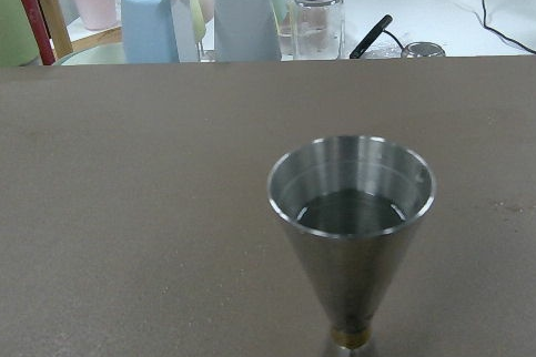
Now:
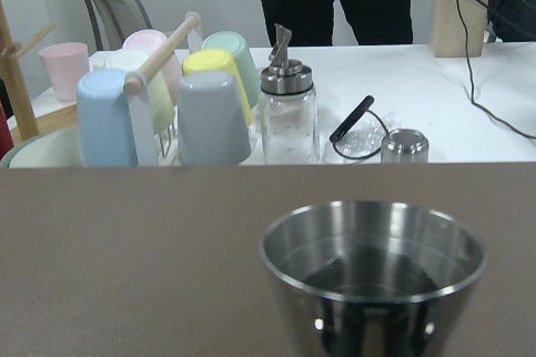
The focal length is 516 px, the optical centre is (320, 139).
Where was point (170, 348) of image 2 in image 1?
[234, 184]
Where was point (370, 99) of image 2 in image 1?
[388, 18]
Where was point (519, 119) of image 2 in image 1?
[530, 39]
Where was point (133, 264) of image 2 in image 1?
[192, 131]
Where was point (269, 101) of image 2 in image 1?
[299, 6]
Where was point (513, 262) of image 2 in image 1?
[526, 125]
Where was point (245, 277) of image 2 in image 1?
[291, 138]
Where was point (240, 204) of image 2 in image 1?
[279, 89]
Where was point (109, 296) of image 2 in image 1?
[175, 152]
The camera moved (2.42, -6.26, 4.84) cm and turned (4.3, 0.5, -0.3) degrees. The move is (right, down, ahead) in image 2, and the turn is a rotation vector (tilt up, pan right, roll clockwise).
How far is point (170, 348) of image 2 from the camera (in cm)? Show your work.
Match in image 1: (234, 184)
Lens distortion: small
Corrected for the turn = (234, 184) rotated by (-4.3, -0.5, 0.3) degrees = (228, 223)
Parallax in y = 223 − 348 = -125 px
Pixels from centre = 223 − 139 = 84 px
Depth = (focal length × move down − pixels from centre × move ahead) ÷ parallax = (516 × (-6.26) − 84 × 4.84) ÷ (-125) = (-3230.16 − 406.56) ÷ (-125) = -3636.72 ÷ (-125) = 29.1 cm
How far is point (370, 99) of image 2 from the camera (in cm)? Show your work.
Match in image 1: (388, 18)
Lens distortion: small
Corrected for the turn = (388, 18) rotated by (-4.3, -0.5, 0.3) degrees = (383, 59)
Parallax in y = 59 − 99 = -40 px
Pixels from centre = 59 − 139 = -80 px
Depth = (focal length × move down − pixels from centre × move ahead) ÷ parallax = (516 × (-6.26) − (-80) × 4.84) ÷ (-40) = (-3230.16 − (-387.2)) ÷ (-40) = -2842.96 ÷ (-40) = 71.1 cm
